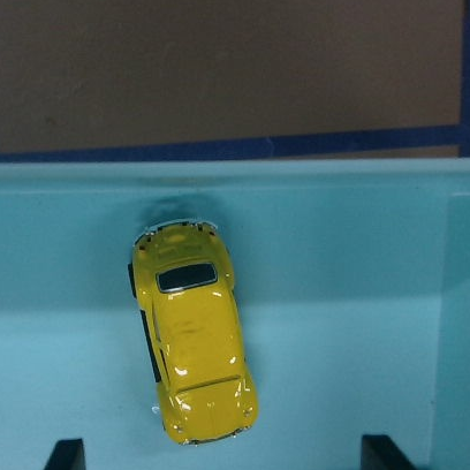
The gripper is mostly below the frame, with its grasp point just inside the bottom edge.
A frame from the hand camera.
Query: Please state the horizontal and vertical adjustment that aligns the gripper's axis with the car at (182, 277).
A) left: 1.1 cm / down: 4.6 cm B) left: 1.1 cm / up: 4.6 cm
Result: B
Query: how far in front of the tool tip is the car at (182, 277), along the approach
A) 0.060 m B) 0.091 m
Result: A
